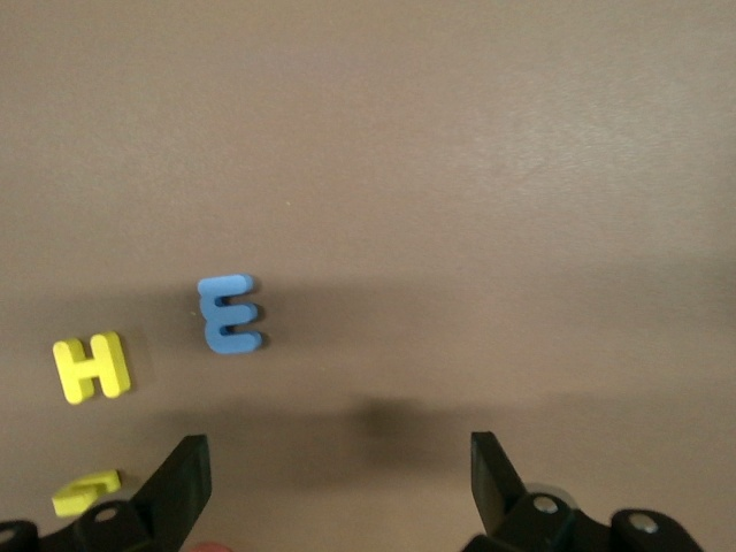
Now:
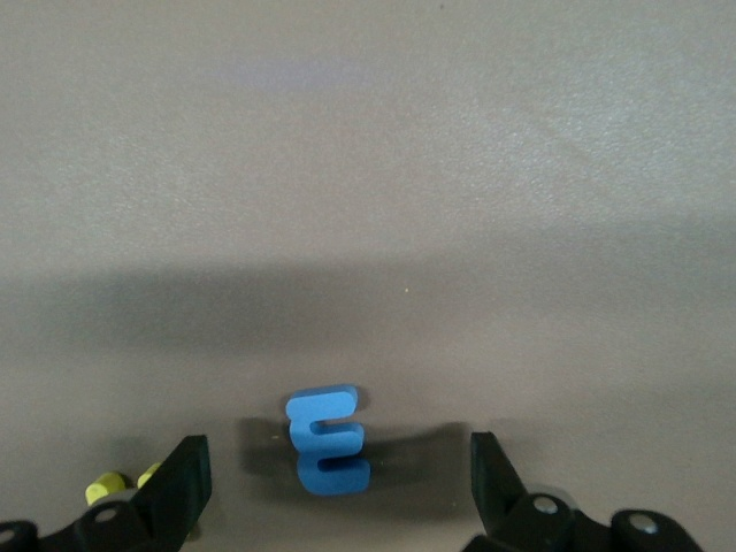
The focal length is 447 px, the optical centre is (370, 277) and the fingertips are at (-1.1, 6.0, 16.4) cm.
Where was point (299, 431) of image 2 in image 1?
[206, 305]
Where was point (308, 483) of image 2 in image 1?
[211, 342]
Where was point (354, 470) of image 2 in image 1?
[245, 334]
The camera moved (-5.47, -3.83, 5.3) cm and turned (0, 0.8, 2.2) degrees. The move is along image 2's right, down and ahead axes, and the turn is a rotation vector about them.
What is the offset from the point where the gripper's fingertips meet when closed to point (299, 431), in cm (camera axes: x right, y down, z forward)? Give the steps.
Same point in image 1: (206, 305)
Lens distortion: small
With the camera's turn undone = (206, 305) rotated by (0, -0.8, -2.2) degrees = (200, 312)
Shift in y = 312 - 431 = -119 px
Pixels from centre = 312 - 277 = 35 px
Depth = (focal length · move down - pixels from centre · move ahead) / shift = (447 · (-3.83) - 35 · 5.3) / (-119) = (-1712.01 - 185.5) / (-119) = -1897.51 / (-119) = 15.9 cm
Right of the camera = (x - centre x) · depth / focal length = (299 - 370) · 15.9 / 447 = -2.5 cm
Down from the camera = (y - centre y) · depth / focal length = (431 - 277) · 15.9 / 447 = 5.5 cm
Offset = (right, down, depth) - fingertips = (-2.5, 5.5, 15.9) - (-1.1, 6.0, 16.4) = (-1.4, -0.5, -0.5) cm
Between the fingers? yes
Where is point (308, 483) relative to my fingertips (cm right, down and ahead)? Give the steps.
Same point in image 1: (211, 342)
Lens distortion: small
With the camera's turn undone = (211, 342) rotated by (0, -0.8, -2.2) degrees = (207, 349)
Shift in y = 349 - 483 = -134 px
Pixels from centre = 349 - 277 = 72 px
Depth = (focal length · move down - pixels from centre · move ahead) / shift = (447 · (-3.83) - 72 · 5.3) / (-134) = (-1712.01 - 381.6) / (-134) = -2093.61 / (-134) = 15.6 cm
Right of the camera = (x - centre x) · depth / focal length = (308 - 370) · 15.6 / 447 = -2.2 cm
Down from the camera = (y - centre y) · depth / focal length = (483 - 277) · 15.6 / 447 = 7.2 cm
Offset = (right, down, depth) - fingertips = (-2.2, 7.2, 15.6) - (-1.1, 6.0, 16.4) = (-1.1, 1.2, -0.8) cm
Between the fingers? maybe
